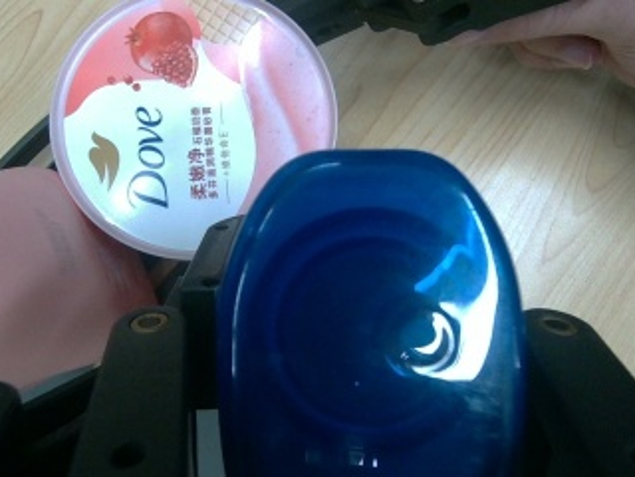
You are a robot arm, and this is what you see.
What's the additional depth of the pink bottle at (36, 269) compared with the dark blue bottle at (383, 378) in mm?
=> 41 millimeters
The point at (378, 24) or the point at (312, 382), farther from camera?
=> the point at (378, 24)
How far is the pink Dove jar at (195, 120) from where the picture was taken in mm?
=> 139 millimeters
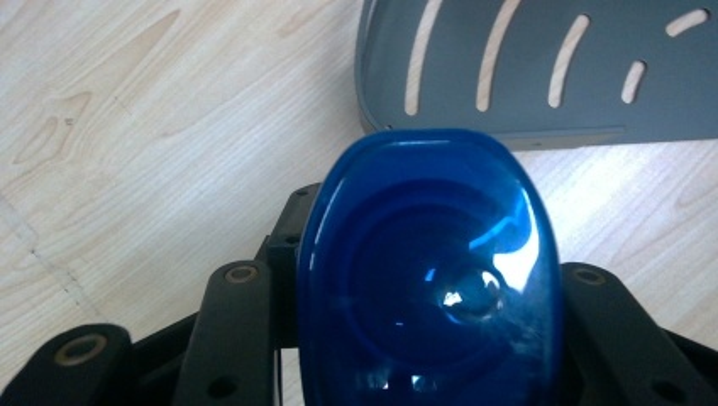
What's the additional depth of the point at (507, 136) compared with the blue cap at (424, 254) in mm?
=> 131 millimeters
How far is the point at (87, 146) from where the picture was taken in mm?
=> 215 millimeters
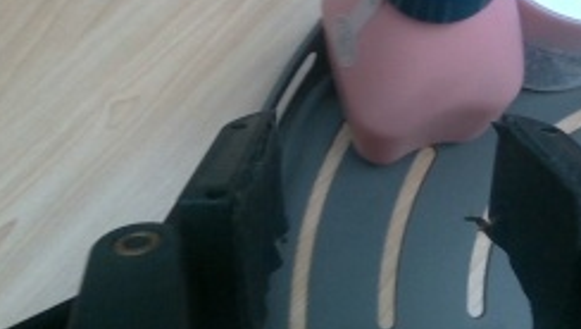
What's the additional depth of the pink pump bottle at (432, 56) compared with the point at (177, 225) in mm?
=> 74 millimeters
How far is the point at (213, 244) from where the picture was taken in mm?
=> 78 millimeters
